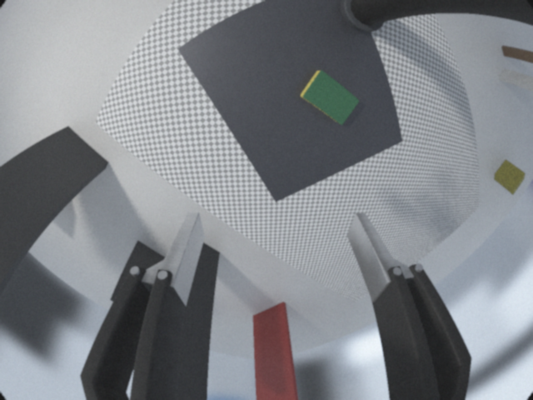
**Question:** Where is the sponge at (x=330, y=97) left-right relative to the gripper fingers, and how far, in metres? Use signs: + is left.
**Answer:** -0.111

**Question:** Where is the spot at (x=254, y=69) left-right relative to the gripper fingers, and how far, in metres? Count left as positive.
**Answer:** 0.026

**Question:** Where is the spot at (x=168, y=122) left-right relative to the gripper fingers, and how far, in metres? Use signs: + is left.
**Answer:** 0.199

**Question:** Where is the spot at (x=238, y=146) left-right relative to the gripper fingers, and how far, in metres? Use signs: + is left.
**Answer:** 0.060

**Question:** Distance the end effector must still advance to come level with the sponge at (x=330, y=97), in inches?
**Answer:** 11.0

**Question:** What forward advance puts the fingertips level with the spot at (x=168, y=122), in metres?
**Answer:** 0.290

